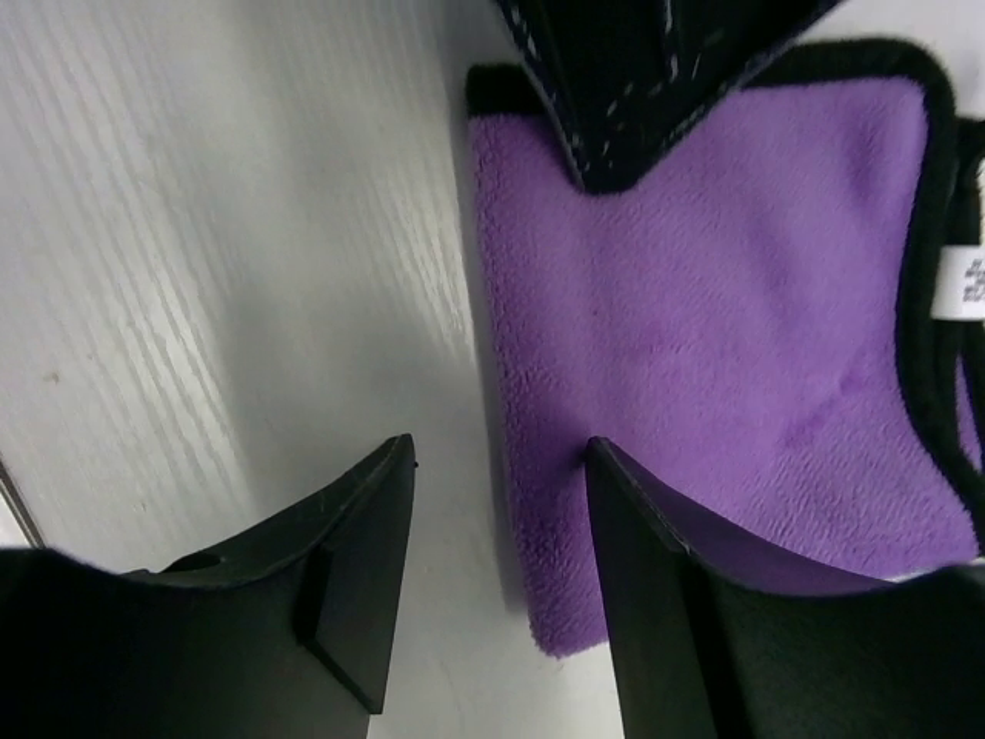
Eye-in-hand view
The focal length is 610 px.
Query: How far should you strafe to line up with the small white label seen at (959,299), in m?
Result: 0.134 m right to line up with the small white label seen at (959,299).
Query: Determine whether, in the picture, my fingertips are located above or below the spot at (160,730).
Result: The fingertips appear above the spot at (160,730) in the picture.
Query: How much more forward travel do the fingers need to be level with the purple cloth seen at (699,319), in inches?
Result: The purple cloth seen at (699,319): 1.2 in.
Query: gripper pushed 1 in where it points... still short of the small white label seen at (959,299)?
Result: yes
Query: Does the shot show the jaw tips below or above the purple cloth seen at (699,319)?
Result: In the shot, the jaw tips are below the purple cloth seen at (699,319).
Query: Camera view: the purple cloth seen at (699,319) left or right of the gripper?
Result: Right, that's it.
